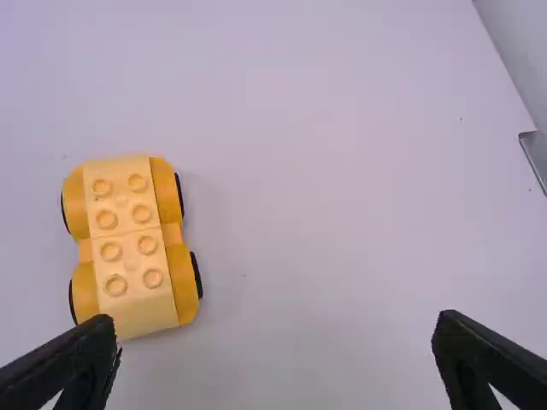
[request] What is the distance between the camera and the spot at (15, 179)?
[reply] About 19.0 centimeters from the camera.
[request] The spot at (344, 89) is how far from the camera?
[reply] I'd say 27.2 centimeters.
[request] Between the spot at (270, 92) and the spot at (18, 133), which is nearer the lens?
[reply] I'd say the spot at (18, 133).
